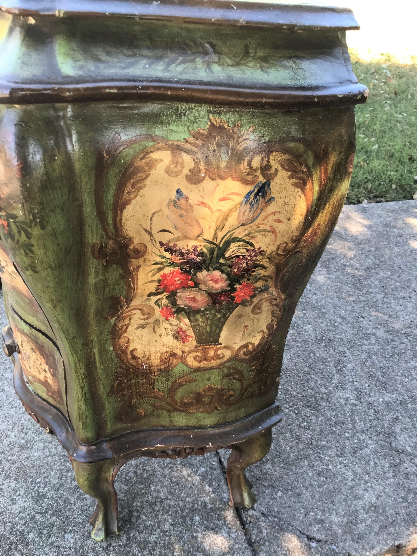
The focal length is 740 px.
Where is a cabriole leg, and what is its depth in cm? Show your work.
Pixel: (242, 462)
Endpoints: (232, 505), (266, 429)
Apparent span = sqrt((266 - 232)^2 + (505 - 429)^2) = 83 px
Real span ≈ 14.0 cm
Depth = focal length * real span / apparent span = 740 * 14.0 / 83 = 124.8 cm
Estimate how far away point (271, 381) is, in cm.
111.7
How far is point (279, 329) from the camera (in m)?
1.057
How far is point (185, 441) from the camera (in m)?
1.114
